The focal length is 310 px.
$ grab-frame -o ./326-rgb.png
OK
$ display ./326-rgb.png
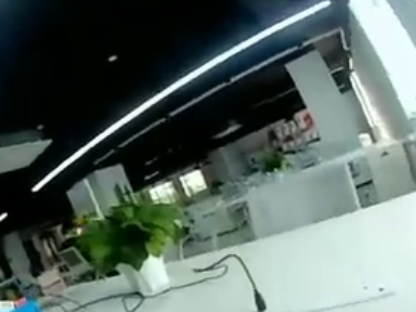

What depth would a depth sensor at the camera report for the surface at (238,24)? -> 3.61 metres
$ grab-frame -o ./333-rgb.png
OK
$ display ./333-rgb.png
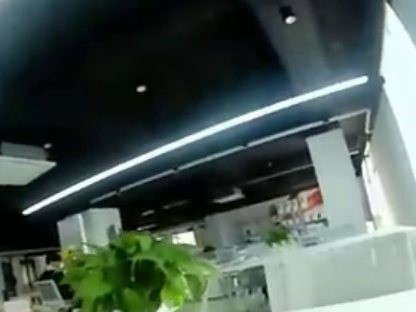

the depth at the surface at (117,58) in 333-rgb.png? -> 2.69 metres
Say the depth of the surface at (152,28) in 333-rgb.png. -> 2.48 metres
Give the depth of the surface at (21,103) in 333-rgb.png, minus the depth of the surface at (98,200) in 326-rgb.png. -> -2.27 metres
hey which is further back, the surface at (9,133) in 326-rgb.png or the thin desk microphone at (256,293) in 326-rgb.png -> The surface at (9,133) in 326-rgb.png
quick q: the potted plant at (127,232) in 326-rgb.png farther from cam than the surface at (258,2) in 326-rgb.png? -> Nope
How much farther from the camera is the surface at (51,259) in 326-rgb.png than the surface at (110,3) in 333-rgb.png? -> 2.33 metres
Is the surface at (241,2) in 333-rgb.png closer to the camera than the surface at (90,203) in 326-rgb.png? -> Yep
